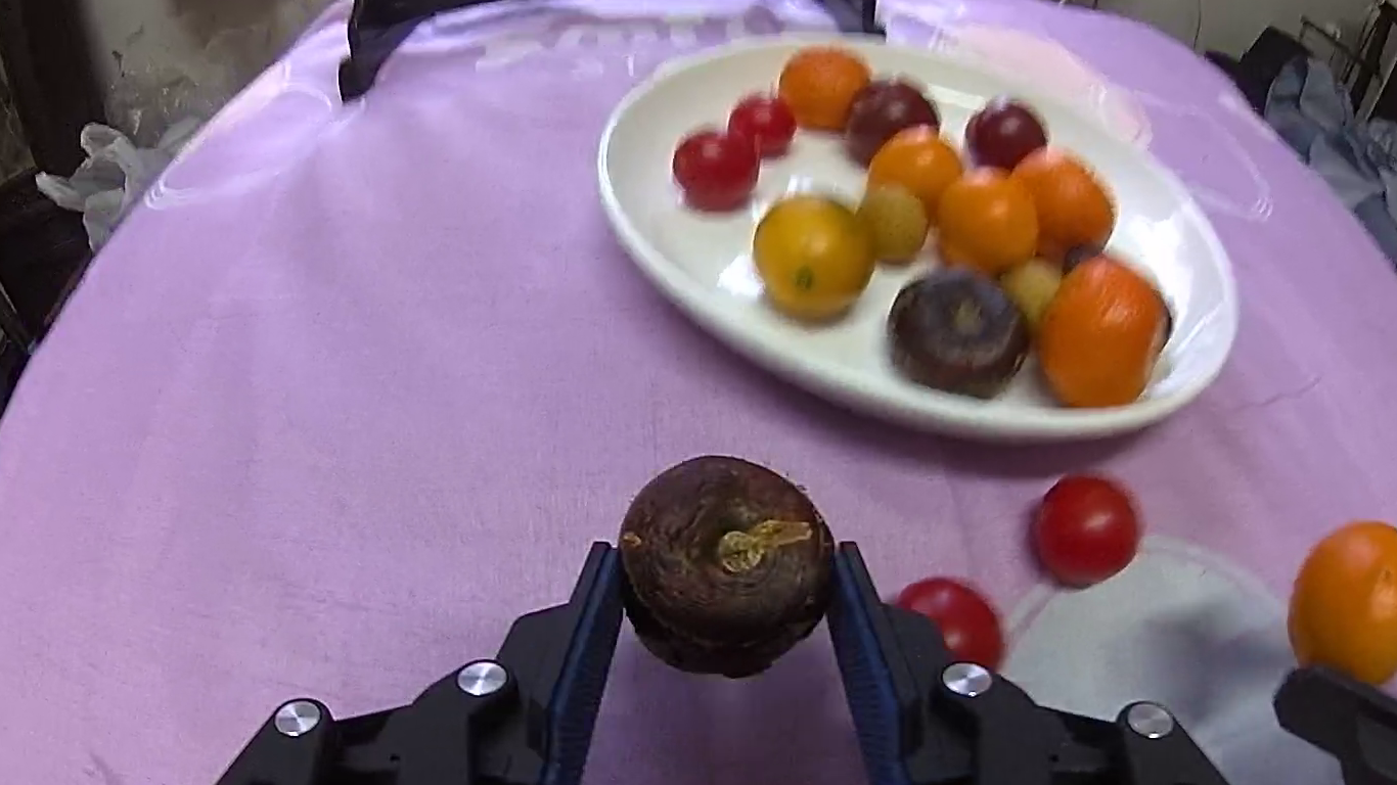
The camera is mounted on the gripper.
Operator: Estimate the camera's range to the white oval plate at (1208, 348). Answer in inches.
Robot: 6.5 inches
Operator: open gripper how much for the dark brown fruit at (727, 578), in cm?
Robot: 3.9 centimetres
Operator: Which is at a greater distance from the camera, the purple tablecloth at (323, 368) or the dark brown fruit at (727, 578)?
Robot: The purple tablecloth
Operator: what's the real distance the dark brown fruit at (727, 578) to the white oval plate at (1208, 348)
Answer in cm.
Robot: 18.0 centimetres
